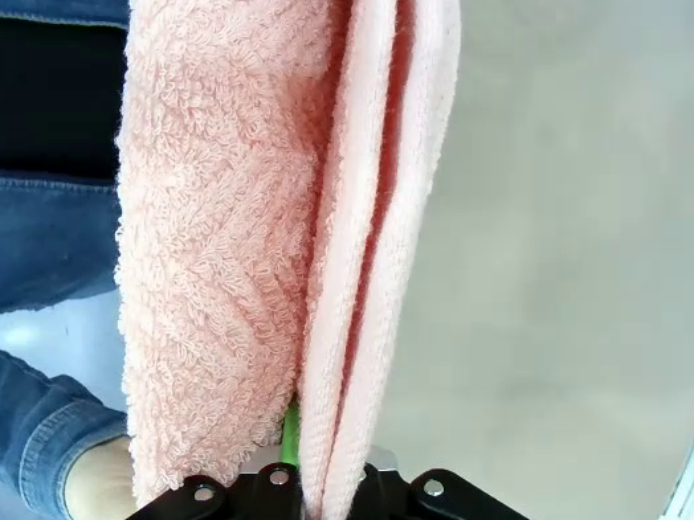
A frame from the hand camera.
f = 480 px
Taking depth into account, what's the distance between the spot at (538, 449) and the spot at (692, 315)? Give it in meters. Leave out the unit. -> 0.23
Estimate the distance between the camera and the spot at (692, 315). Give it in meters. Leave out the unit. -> 0.42
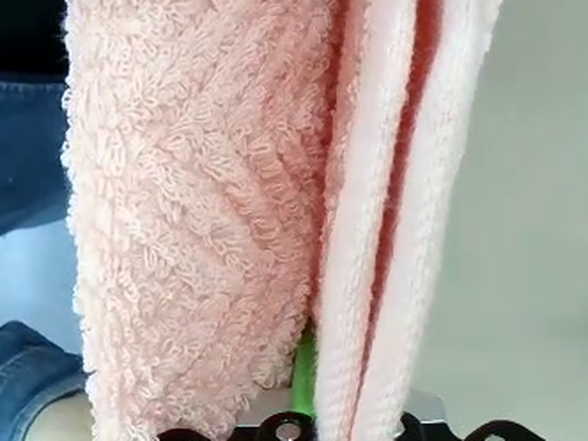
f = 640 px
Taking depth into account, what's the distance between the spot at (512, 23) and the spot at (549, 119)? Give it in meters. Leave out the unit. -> 0.08
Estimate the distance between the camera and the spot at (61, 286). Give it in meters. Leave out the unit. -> 1.97
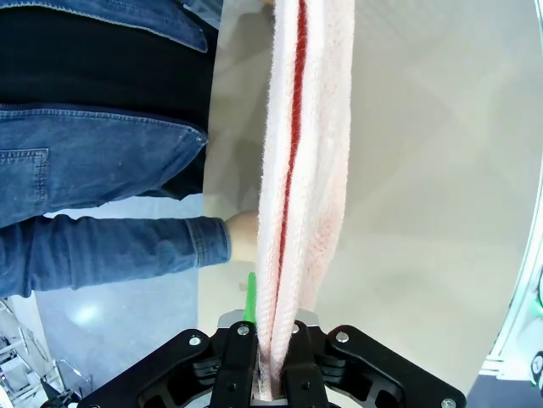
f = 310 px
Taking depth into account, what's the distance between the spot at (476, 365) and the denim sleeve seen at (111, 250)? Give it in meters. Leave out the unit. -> 0.66
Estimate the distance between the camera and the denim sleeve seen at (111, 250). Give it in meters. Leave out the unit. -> 0.36
